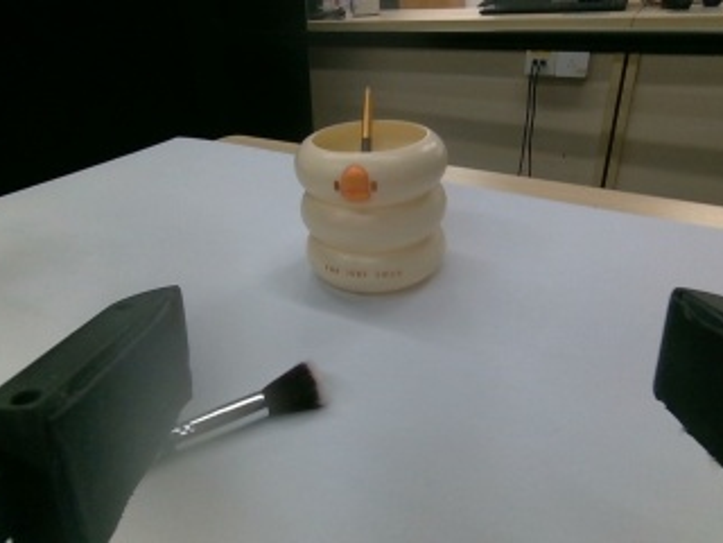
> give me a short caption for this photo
a robot gripper hovers over a white table with a makeup brush and a cream ringed cup on it.
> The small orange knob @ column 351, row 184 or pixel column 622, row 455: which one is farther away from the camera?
The small orange knob @ column 351, row 184.
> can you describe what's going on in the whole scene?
two dark gripper fingers reach in over a white tabletop, with a dark-bristled brush lying near the left one. further back there's a cream cup shaped like stacked rings, with an orange duck-bill shape on the front and a thin stick poking out of the top. behind the table there's a beige partition with a wall socket and some dark cables.
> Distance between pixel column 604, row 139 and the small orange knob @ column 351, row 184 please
Approximately 140.6 centimeters.
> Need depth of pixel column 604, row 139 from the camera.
Approximately 144.1 centimeters.
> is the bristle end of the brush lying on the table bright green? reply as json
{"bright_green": false, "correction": "the bristles are dark, almost black"}
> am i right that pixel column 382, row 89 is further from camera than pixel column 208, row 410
Yes.
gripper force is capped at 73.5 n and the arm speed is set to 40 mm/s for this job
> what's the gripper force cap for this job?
the gripper force is capped at 73.5 n.
